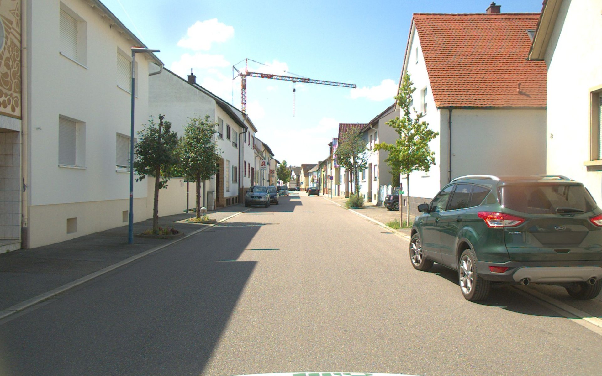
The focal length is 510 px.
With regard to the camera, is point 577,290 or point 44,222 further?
point 44,222

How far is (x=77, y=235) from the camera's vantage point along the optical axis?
14.1 m

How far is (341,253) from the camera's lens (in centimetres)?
1193

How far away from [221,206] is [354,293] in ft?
95.6

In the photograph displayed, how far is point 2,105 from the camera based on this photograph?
10.7m

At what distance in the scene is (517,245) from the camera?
6099mm

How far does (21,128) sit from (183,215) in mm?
13797

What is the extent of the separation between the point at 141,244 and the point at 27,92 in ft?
14.5

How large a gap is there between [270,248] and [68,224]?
576 centimetres

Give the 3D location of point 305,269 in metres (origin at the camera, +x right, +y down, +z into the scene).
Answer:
(-0.01, 1.51, 9.47)

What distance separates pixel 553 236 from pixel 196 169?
56.1 feet

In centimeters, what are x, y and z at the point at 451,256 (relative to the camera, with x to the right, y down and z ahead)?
(228, 107, 791)

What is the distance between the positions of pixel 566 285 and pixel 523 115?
16220 mm

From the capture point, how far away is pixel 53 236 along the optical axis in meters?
12.6

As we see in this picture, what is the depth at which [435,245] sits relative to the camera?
8.72 meters

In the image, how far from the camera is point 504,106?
21.5m

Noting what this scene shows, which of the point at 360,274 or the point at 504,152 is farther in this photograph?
the point at 504,152

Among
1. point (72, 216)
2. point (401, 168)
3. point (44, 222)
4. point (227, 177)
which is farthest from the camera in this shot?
point (227, 177)

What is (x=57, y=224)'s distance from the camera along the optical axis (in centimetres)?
1292

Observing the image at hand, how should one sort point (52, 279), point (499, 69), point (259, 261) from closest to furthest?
point (52, 279) → point (259, 261) → point (499, 69)

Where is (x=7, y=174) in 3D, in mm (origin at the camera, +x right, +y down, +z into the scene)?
(-6684, -211, 11317)

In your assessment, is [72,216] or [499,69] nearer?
[72,216]

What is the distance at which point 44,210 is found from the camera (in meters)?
12.2
